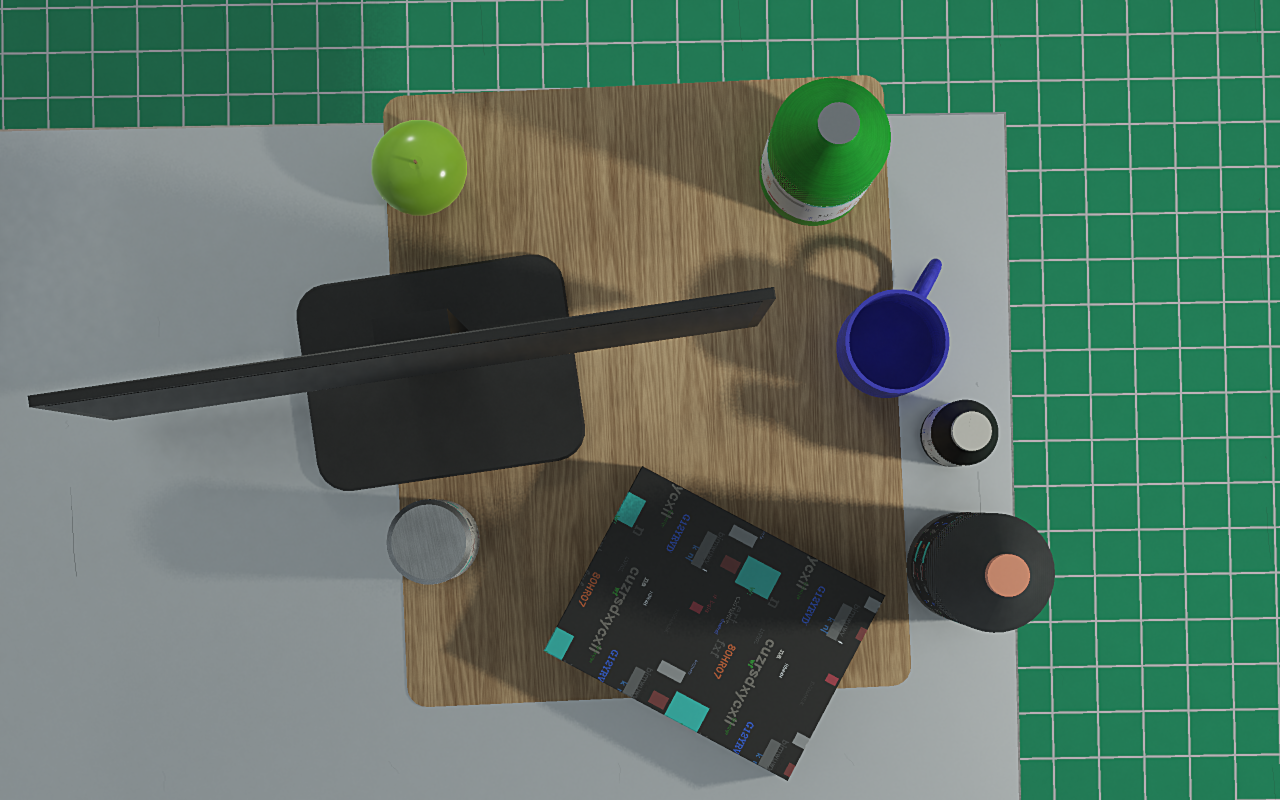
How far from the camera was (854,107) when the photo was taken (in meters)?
2.116

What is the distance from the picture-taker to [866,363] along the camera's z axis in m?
2.382

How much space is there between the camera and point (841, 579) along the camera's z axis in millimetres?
2320

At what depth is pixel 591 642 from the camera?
2.318m

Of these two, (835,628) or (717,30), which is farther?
(717,30)

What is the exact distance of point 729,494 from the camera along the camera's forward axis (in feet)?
7.815

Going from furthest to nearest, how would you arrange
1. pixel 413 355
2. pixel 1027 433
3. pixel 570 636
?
pixel 1027 433 > pixel 570 636 > pixel 413 355

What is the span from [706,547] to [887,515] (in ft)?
0.533

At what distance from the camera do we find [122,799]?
237.4 centimetres

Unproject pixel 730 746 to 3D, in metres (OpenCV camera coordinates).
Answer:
(0.072, 0.275, 2.315)

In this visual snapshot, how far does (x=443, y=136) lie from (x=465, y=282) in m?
0.124

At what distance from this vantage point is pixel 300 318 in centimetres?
237.7

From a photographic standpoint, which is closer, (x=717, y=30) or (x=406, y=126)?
(x=406, y=126)

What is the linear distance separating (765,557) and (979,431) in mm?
207

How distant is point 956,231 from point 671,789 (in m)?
0.511

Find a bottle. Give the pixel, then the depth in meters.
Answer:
[981,570], 2.097 meters

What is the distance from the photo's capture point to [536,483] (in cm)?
238.2

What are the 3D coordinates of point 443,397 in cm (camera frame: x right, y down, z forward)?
(-16.0, -0.2, 237.5)
